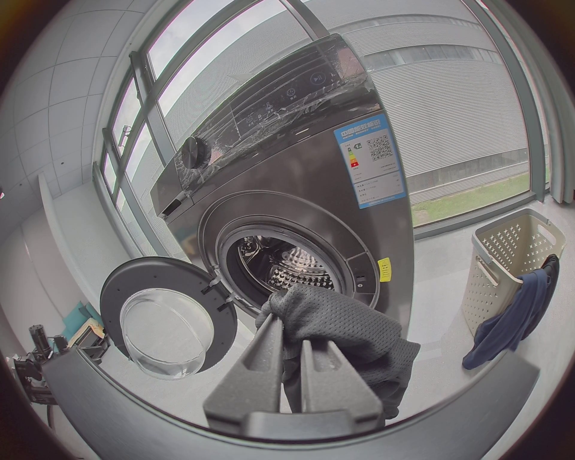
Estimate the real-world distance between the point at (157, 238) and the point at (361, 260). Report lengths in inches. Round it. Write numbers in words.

one hundred fourteen inches

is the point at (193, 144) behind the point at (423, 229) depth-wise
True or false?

false

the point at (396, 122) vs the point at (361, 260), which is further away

the point at (396, 122)

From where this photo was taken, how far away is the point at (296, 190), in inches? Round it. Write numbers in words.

nine inches

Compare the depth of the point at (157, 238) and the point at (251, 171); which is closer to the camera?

the point at (251, 171)

